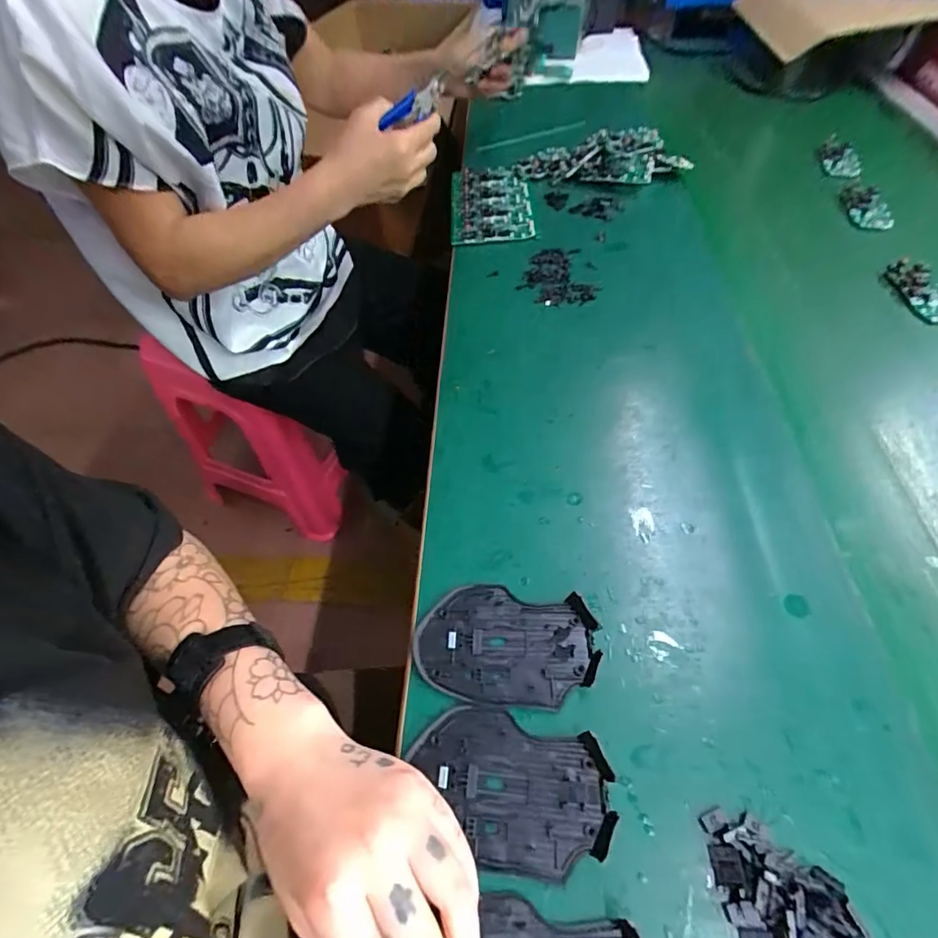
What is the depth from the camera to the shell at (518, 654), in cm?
31.2
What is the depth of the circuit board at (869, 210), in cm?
60.3
